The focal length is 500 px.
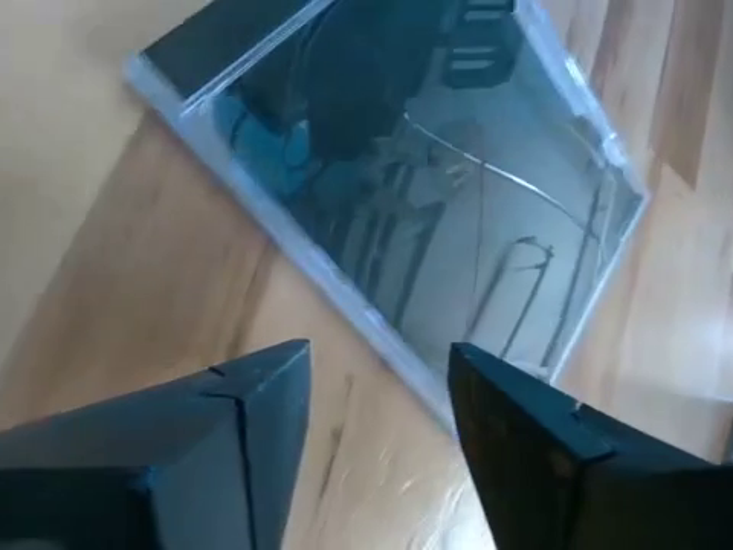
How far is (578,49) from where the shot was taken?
0.200m

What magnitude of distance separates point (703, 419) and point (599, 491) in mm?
214

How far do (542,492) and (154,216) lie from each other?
0.090 m

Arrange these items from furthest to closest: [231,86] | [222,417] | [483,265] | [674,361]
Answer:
[674,361] → [483,265] → [231,86] → [222,417]

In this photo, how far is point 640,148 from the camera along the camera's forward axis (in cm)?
21.9

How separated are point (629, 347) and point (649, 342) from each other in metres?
0.015

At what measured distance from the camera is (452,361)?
0.338ft

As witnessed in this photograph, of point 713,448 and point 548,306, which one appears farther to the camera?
point 713,448

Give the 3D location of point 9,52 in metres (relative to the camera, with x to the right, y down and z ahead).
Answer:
(-0.071, -0.044, 0.093)

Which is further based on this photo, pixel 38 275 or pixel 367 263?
pixel 367 263

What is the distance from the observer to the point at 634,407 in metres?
0.199

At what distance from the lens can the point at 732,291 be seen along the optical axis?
25.4 cm

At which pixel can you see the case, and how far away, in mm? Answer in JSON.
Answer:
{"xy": [406, 168], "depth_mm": 145}

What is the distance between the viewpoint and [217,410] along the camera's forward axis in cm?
6.2

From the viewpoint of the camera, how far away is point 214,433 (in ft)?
0.174

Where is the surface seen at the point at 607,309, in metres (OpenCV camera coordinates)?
(0.092, 0.013, 0.194)

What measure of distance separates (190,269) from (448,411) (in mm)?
85

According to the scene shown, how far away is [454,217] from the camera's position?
0.154m
